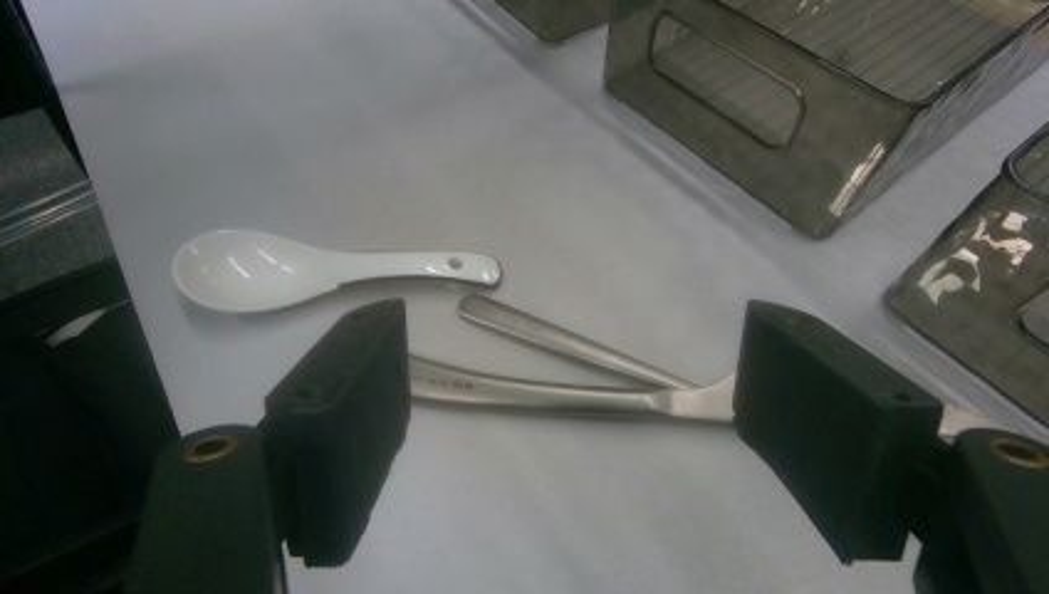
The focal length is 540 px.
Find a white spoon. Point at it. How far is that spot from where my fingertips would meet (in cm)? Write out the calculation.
Where the fingertips would meet: at (566, 329), depth ≈ 11.2 cm
White spoon: at (241, 271), depth ≈ 22.7 cm
Ahead = object depth - fingertip depth = 22.7 - 11.2 = 11.5 cm
Right of the fingertips ≈ -12.9 cm
Down from the fingertips ≈ -1.8 cm
Straight-line distance = √(ahead² + right² + down²) = √(11.5² + (-12.9)² + (-1.8)²) = 17.4 cm
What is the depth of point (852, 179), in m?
0.215
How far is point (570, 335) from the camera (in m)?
0.221
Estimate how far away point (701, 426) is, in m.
0.203
